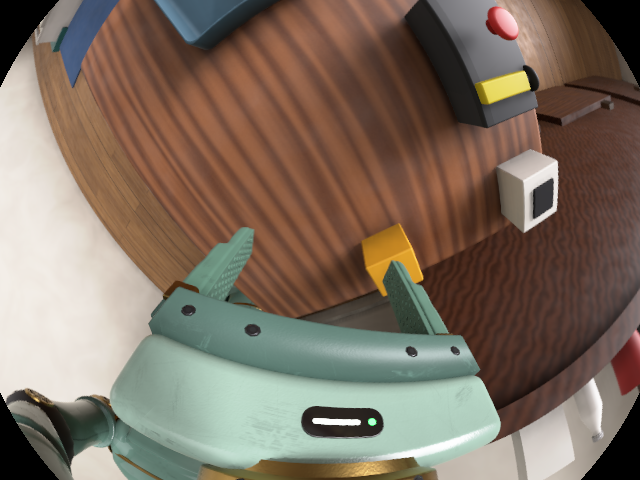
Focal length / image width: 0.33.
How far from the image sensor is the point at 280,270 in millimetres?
278

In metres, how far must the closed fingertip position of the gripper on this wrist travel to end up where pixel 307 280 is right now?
0.141

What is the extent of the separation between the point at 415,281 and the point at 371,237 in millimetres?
70

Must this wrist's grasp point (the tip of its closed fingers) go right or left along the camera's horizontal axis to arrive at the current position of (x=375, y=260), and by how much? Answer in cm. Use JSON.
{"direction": "right", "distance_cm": 5.3}

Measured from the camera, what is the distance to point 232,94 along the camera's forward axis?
0.526 ft

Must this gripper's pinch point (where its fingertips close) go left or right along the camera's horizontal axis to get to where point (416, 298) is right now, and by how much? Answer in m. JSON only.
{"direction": "right", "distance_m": 0.054}

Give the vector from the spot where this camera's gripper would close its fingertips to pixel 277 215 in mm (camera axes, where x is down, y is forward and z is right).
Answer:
(-39, 81, -49)

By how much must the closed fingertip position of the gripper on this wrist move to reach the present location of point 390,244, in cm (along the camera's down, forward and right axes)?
(-0.8, 5.7, 7.0)

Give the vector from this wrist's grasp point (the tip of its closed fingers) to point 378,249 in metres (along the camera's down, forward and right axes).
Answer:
(-0.002, 0.062, 0.059)

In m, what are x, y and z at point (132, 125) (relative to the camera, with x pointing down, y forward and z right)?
(-0.144, 0.167, -0.236)

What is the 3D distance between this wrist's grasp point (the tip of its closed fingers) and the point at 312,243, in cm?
10.0

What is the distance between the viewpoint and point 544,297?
0.562 ft

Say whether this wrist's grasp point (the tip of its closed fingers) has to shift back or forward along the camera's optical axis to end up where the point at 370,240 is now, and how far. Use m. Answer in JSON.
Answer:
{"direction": "forward", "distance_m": 0.082}

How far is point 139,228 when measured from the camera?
4.055 ft

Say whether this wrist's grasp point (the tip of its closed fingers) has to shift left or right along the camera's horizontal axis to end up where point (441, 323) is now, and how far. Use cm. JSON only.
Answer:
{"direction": "right", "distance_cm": 6.2}

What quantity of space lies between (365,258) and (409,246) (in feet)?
0.155

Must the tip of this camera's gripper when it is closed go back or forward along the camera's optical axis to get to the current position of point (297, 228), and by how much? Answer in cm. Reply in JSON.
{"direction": "forward", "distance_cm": 8.9}

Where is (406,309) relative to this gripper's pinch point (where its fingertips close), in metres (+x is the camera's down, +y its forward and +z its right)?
(0.028, -0.039, 0.049)

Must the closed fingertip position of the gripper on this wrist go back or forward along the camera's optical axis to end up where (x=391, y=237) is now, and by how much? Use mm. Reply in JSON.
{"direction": "forward", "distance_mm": 65}

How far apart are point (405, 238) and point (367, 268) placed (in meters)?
0.049
